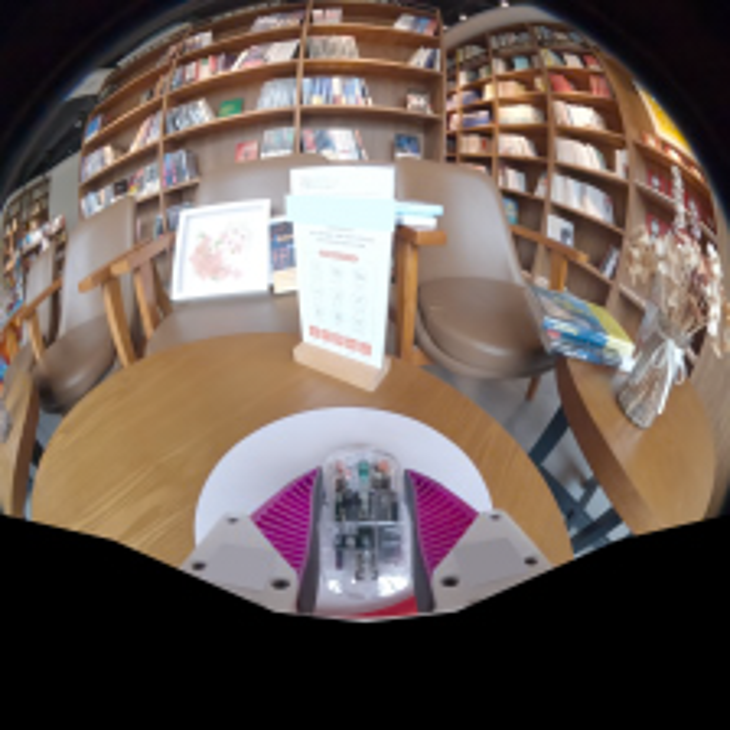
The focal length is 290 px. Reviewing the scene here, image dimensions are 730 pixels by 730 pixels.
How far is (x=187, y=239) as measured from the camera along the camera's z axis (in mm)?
660

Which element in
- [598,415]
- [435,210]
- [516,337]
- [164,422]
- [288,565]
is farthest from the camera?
[516,337]

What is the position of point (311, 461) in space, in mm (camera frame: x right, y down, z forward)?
(-46, 83, 230)

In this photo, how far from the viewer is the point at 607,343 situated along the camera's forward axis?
13.98 inches

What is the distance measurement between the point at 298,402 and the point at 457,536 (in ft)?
0.741

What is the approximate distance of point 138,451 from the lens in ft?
0.695

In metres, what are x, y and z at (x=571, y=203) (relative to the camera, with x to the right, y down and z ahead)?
(1.528, -1.184, 1.406)

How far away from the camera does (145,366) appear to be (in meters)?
0.318

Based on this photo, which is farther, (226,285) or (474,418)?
(226,285)

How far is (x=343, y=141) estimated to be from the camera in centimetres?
127.6

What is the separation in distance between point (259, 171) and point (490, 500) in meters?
0.984

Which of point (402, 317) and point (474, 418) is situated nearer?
point (474, 418)

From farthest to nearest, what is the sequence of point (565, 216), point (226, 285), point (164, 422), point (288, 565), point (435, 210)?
point (565, 216) → point (226, 285) → point (435, 210) → point (164, 422) → point (288, 565)

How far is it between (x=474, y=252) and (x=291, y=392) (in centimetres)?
86.1

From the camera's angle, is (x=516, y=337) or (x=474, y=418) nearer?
(x=474, y=418)

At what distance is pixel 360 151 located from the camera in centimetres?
133.7

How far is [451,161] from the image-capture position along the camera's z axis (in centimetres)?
302.4

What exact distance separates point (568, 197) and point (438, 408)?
2.235 m

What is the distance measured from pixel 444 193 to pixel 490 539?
3.245 ft

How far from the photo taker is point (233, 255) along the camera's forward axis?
704 millimetres

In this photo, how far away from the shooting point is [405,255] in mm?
596

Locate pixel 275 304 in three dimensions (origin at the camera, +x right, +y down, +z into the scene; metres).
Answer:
(-0.222, -0.146, 0.674)

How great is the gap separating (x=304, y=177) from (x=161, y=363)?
1.007 feet
